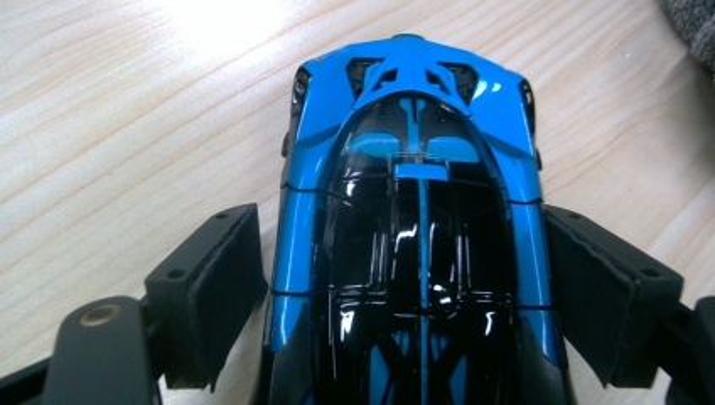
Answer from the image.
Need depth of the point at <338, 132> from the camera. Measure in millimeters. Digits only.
82

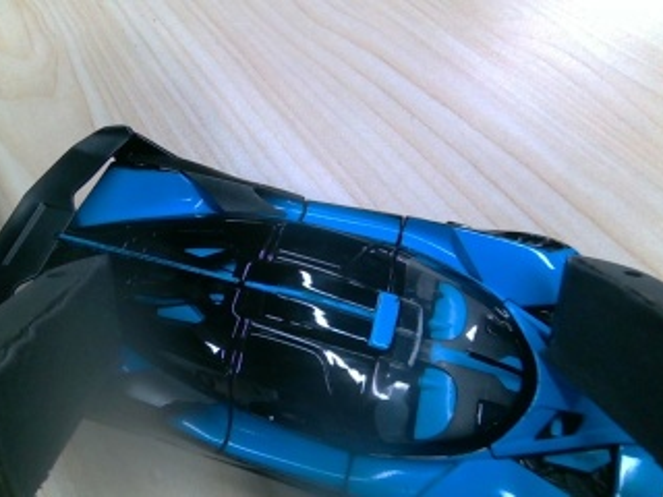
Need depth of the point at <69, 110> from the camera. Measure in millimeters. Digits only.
163

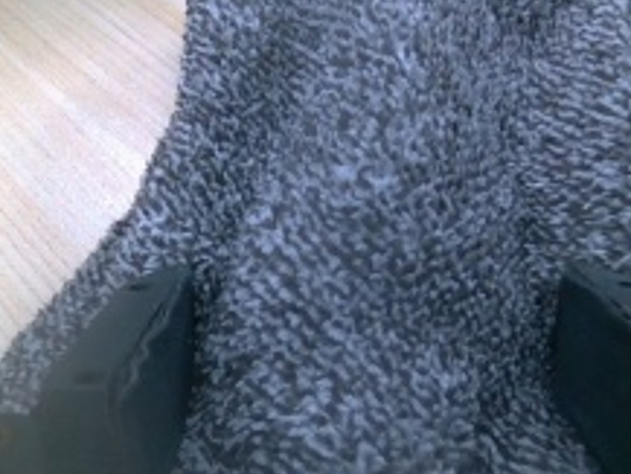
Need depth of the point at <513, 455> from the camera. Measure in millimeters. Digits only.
85

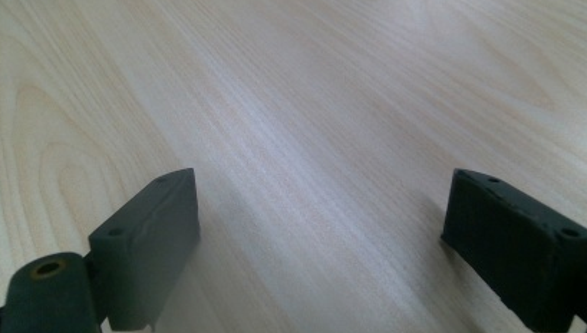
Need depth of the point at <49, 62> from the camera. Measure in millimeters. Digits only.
142

